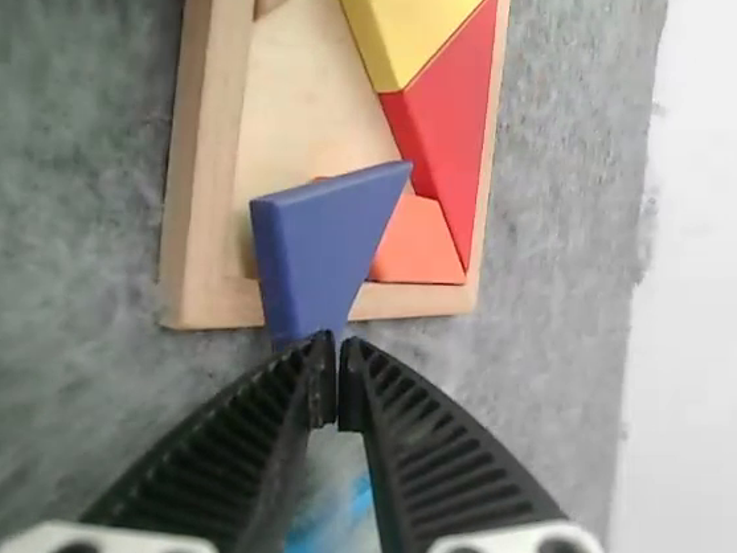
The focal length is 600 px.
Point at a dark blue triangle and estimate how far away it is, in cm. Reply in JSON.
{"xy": [323, 246], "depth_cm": 13.2}
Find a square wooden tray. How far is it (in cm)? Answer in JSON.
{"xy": [196, 177], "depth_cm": 11.2}
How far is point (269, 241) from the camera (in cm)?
12.1
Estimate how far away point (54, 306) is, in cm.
10.2
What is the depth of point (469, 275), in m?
0.204
